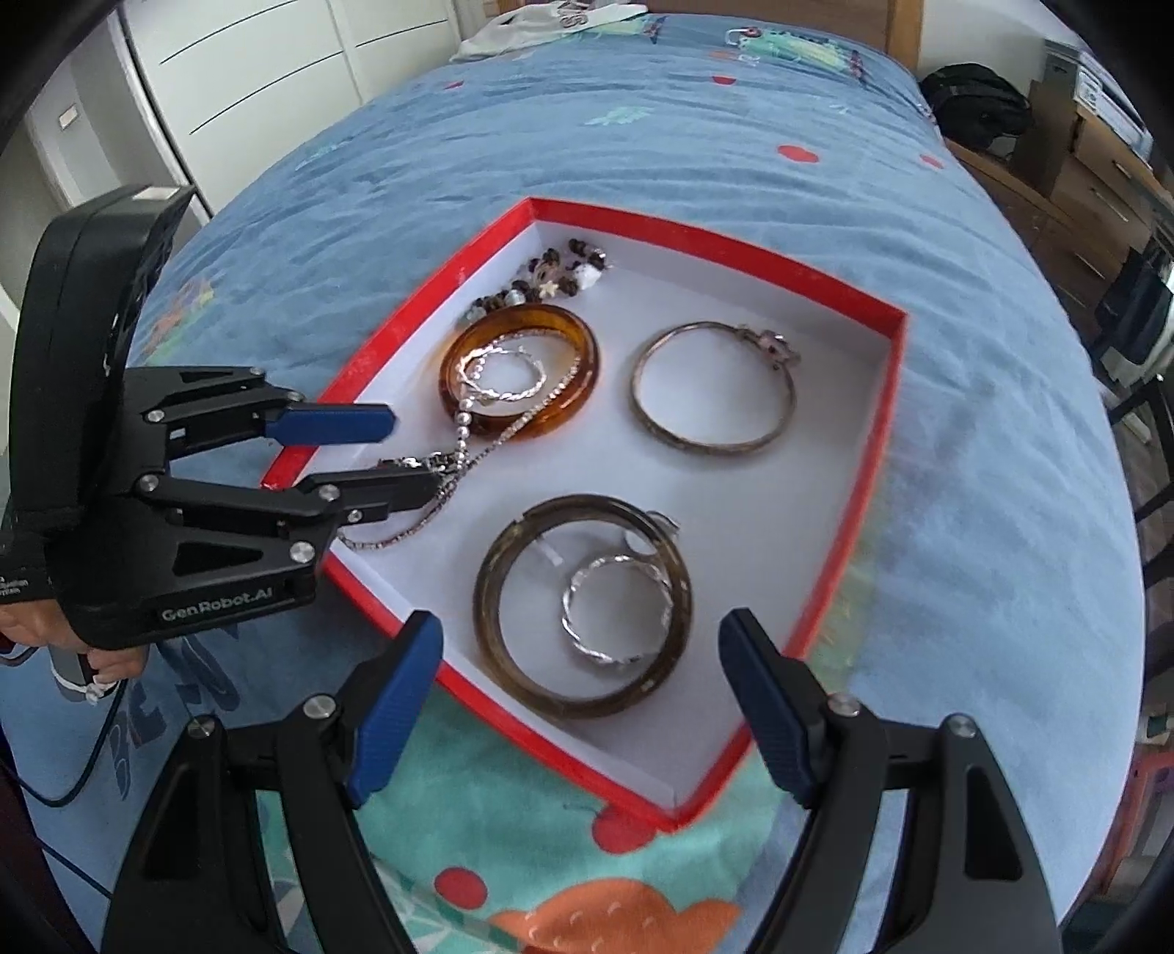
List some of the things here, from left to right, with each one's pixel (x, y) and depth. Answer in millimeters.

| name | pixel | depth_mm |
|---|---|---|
| thin metal bracelet | [469, 368] | 198 |
| amber bangle | [536, 318] | 209 |
| amber bangle | [544, 516] | 162 |
| thin metal bracelet | [645, 563] | 155 |
| thin metal bracelet | [769, 344] | 182 |
| red and white box | [773, 532] | 152 |

